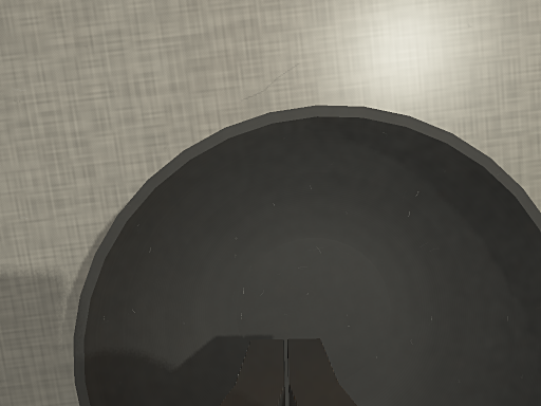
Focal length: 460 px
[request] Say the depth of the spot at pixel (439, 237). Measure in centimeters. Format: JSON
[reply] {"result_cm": 16.1}
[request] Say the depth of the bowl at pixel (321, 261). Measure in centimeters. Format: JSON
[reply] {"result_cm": 17.1}
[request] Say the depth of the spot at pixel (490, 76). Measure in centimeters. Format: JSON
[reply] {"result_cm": 16.8}
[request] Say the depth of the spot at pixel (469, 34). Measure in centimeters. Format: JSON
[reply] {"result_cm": 16.6}
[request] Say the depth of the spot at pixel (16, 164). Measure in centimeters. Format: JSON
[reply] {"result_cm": 16.8}
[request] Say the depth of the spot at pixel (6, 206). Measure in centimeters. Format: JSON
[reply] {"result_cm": 17.0}
